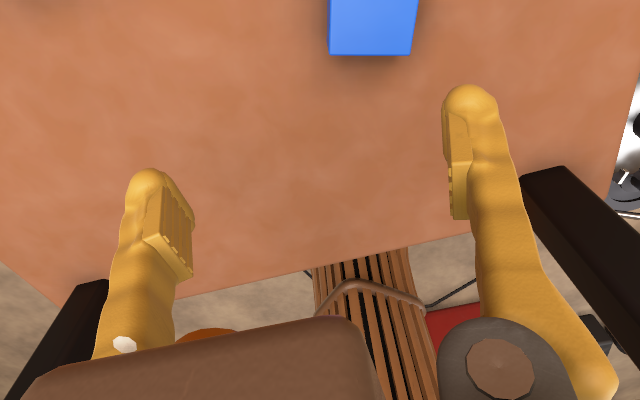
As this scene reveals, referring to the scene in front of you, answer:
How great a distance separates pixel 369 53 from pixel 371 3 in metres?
0.032

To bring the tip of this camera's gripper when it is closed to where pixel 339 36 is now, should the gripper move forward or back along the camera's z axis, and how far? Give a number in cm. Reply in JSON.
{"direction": "forward", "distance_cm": 11.3}

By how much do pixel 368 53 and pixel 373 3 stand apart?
32 millimetres

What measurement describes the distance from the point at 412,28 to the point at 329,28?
2.28 inches

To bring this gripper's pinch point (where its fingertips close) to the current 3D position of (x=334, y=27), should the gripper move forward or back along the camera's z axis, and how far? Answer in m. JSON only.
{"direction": "forward", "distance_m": 0.109}

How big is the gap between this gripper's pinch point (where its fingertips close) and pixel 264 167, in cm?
22.0

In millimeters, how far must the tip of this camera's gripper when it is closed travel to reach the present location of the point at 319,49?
182

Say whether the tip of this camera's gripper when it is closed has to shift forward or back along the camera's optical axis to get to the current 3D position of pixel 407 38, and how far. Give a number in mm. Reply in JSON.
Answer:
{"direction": "forward", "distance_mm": 115}

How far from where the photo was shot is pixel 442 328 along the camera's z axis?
1782 millimetres

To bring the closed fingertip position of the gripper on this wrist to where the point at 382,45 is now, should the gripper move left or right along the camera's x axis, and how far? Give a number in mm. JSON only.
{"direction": "right", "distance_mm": 50}

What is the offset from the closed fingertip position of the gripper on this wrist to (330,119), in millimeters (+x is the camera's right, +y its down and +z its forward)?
(15, -58, 185)

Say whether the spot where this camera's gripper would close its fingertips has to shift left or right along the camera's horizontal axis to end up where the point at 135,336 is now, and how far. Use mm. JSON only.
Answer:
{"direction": "left", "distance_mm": 37}

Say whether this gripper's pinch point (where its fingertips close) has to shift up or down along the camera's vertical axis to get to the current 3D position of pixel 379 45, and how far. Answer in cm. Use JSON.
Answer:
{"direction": "up", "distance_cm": 9.5}

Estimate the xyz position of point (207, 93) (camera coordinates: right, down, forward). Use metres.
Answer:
(-0.096, -0.091, 0.301)

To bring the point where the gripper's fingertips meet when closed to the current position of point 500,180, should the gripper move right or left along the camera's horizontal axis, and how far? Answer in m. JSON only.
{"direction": "right", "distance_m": 0.049}

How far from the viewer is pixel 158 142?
1.076 feet

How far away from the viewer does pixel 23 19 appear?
0.861 ft

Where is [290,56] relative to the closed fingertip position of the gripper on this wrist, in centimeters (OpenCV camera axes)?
(-1.9, -10.1, 15.1)

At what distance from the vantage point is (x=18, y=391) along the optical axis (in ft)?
1.109

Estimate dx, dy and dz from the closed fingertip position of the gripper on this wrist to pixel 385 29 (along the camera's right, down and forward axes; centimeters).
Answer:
(5.1, -10.4, 11.1)
